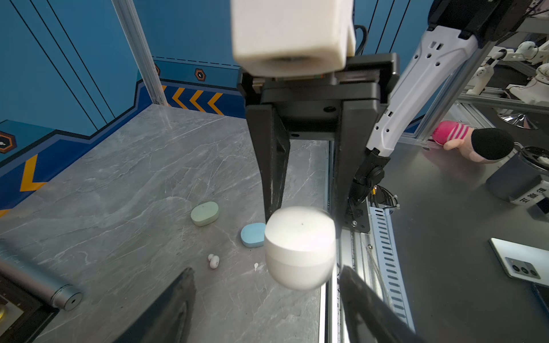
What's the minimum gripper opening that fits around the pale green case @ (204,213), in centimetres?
Around 5.9 cm across.
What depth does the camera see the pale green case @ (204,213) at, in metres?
Depth: 0.416 m.
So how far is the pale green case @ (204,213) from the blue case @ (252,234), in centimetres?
The distance is about 11.4 cm.
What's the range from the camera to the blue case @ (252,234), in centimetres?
Depth: 38.7 cm.
